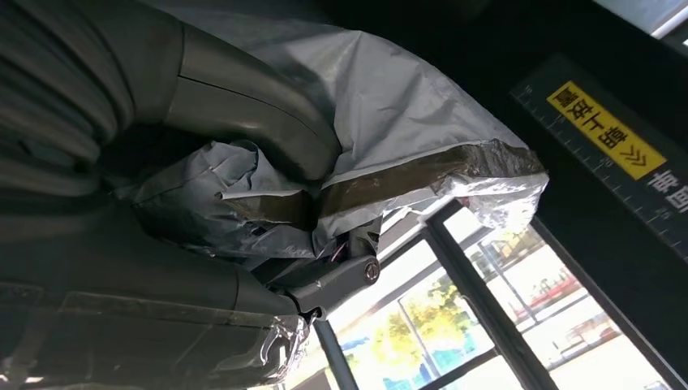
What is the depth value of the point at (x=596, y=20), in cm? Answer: 25.5
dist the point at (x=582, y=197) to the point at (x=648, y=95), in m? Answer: 0.077
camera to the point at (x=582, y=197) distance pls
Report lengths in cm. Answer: 24.0
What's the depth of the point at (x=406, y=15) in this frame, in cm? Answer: 28.7
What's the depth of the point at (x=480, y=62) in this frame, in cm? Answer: 30.3
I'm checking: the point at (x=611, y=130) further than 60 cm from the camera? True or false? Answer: false
